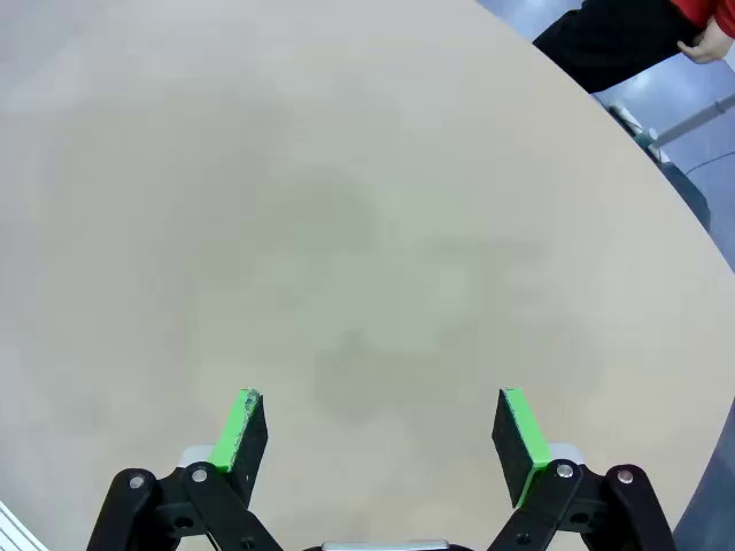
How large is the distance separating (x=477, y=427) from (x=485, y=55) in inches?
11.50

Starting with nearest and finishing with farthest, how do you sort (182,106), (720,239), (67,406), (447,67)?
(67,406), (182,106), (447,67), (720,239)

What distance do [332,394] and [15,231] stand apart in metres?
0.26

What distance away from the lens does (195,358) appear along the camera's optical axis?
241 millimetres

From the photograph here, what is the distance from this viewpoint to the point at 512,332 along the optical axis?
278 mm

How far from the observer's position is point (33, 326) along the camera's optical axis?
0.725ft

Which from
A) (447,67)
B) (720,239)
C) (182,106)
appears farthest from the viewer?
(720,239)

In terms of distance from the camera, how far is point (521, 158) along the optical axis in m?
0.29

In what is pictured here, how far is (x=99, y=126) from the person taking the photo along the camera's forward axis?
244 mm

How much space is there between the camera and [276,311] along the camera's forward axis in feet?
0.83

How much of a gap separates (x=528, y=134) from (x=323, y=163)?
165 mm

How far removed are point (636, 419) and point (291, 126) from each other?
1.186 feet

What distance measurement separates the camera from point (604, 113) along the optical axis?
319 mm

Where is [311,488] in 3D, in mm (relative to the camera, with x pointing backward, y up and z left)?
(-243, -132, 37)

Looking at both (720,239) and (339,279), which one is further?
(720,239)

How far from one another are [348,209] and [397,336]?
0.09 m

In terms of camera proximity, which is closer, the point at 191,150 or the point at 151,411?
the point at 151,411

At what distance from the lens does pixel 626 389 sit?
29.1cm

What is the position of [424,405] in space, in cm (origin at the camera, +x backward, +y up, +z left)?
(-26.2, -8.0, -3.6)

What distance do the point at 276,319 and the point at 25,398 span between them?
0.20 m

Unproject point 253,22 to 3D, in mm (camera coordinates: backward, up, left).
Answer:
(-272, 205, 91)

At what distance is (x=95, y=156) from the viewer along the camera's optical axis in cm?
24.2

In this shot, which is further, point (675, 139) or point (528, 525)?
point (675, 139)
